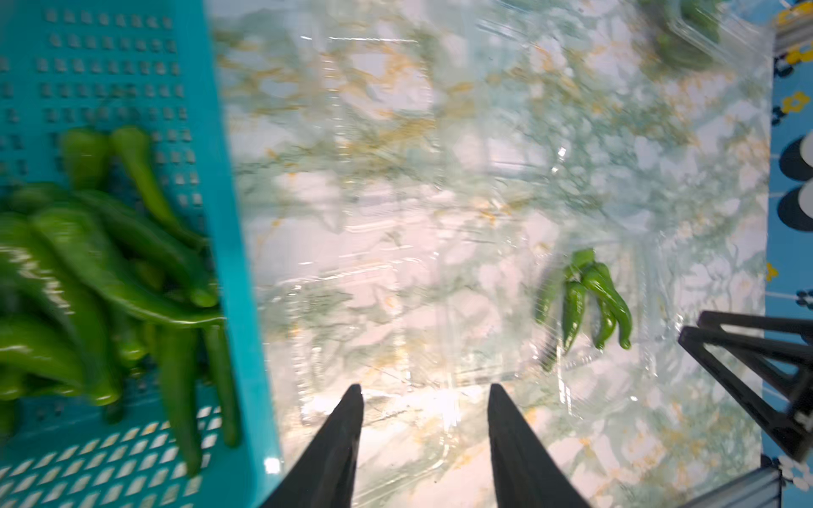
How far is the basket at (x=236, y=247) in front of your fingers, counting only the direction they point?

Approximately 6.0 centimetres.

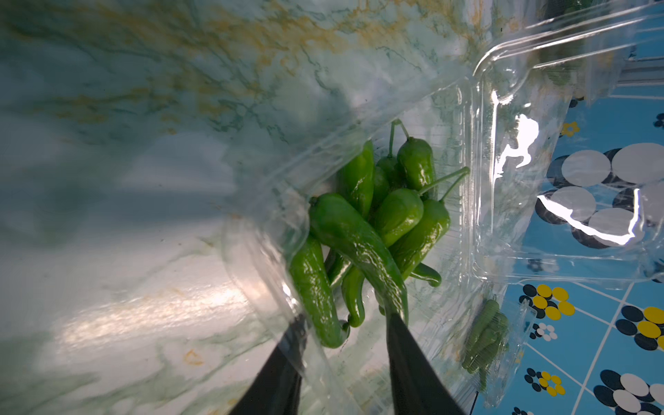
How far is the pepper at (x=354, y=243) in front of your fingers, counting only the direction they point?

Approximately 3.1 centimetres.

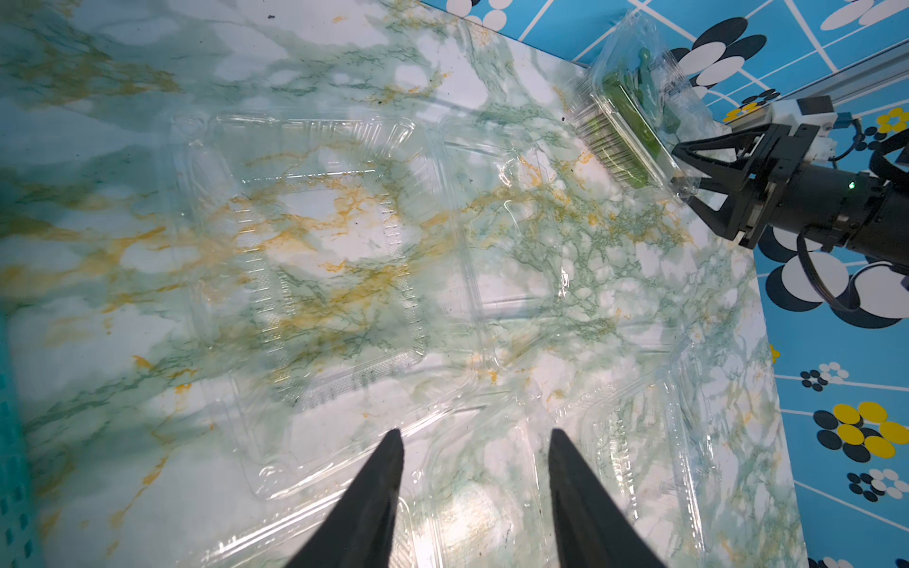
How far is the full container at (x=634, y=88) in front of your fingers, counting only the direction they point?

Approximately 34.1 centimetres.

